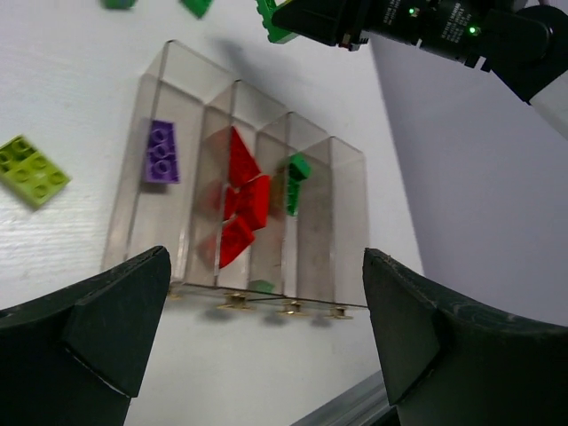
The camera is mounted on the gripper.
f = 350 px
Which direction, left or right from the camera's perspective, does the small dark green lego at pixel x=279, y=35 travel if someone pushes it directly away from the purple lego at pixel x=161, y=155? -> right
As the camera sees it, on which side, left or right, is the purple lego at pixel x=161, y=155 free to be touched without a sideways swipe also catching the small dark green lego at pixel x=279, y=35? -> left
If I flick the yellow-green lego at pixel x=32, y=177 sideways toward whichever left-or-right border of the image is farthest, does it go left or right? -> right
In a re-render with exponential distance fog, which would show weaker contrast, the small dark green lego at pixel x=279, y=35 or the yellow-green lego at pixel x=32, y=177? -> the small dark green lego
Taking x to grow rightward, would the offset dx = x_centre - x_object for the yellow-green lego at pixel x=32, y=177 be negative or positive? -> positive
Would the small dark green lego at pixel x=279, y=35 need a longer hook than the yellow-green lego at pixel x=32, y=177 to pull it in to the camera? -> yes
